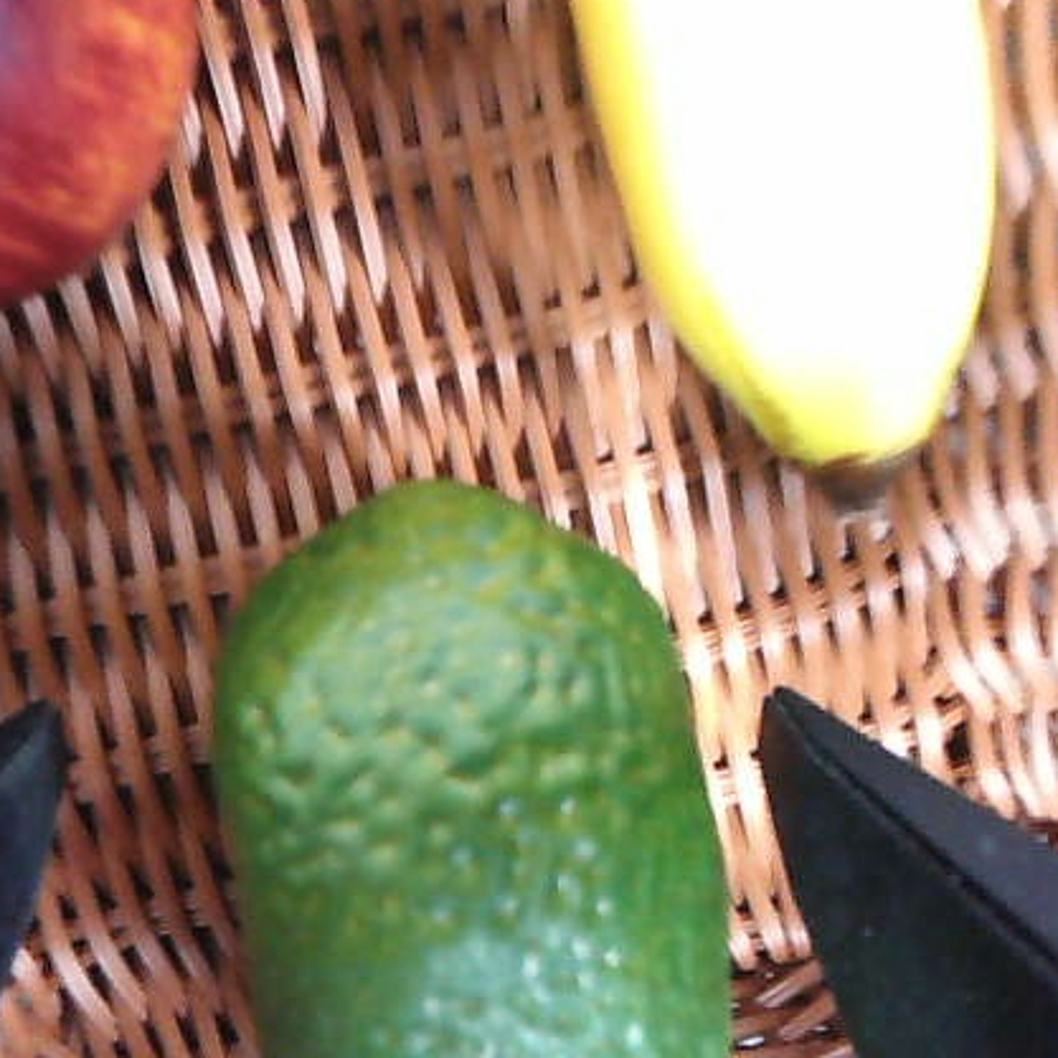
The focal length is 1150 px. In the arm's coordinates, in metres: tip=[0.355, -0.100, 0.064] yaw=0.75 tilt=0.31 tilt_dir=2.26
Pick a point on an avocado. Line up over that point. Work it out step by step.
Avocado: at (463, 797)
Spot straight below the gripper: (426, 727)
Offset right in the image ≈ 0.002 m
Offset up in the image ≈ -0.002 m
Image right, in the arm's axes = (cos(yaw), sin(yaw)) = (cos(0.75), sin(0.75)) = (0.732, 0.682)
Image up, in the arm's axes = (-sin(yaw), cos(yaw)) = (-0.682, 0.732)
Move = offset right × image right + offset up × image up = 0.002 × (0.732, 0.682) + (-0.002) × (-0.682, 0.732) = (0.003, 0.000) m
Goal = tip + move = (0.355, -0.100) + (0.003, 0.000) = (0.358, -0.100) m
Distance to move = √(0.003² + 0.000²) = 0.003 m
Already lined up (within 0.02 m)? 0.003 < 0.02, so yes
